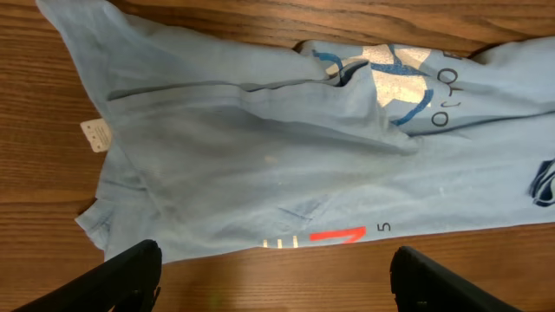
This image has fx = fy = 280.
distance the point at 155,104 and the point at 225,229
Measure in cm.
13 cm
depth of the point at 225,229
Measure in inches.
11 in
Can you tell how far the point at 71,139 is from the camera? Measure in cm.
22 cm
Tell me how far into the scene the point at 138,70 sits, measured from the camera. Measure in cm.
20 cm
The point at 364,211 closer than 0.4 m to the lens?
yep
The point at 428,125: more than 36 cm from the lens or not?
nope
